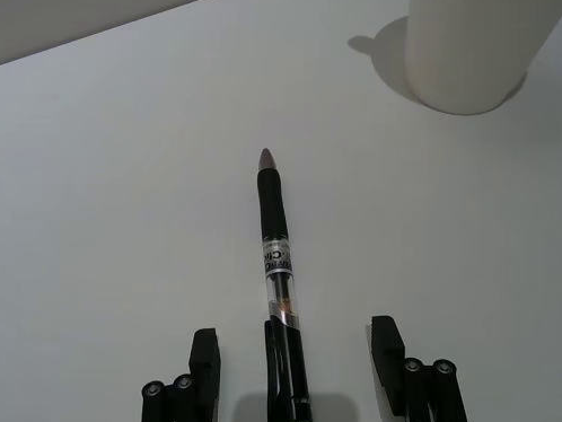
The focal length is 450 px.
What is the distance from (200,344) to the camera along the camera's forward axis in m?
0.169

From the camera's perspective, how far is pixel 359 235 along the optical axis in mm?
208

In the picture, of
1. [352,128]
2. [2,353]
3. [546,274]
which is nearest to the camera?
[2,353]

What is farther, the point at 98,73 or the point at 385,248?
the point at 98,73

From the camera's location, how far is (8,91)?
0.239 metres

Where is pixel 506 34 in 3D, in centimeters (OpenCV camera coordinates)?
(9.8, -7.7, 19.0)

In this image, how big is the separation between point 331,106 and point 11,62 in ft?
0.611

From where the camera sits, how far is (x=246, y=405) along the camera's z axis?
173 mm

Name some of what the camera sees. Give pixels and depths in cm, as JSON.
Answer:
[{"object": "cup", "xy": [495, 11], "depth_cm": 18.1}]

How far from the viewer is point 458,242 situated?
8.18 inches

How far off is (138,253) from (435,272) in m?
0.132

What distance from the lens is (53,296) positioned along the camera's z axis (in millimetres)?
187

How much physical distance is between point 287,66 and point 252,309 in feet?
0.480

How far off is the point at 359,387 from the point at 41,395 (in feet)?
0.401

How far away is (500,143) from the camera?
23.7 centimetres

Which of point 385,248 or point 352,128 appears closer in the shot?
point 385,248

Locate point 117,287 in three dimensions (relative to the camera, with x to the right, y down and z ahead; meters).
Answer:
(-0.070, 0.032, 0.191)

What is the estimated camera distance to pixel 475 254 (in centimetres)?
20.5
